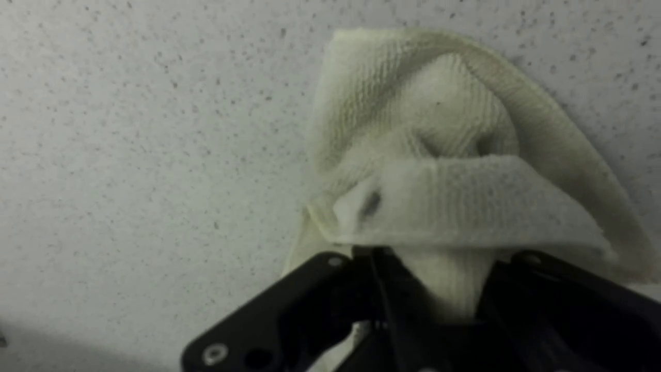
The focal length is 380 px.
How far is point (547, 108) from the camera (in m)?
0.141
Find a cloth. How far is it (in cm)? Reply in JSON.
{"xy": [465, 177], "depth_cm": 12.0}
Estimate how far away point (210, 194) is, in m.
0.194
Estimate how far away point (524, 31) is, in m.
0.130
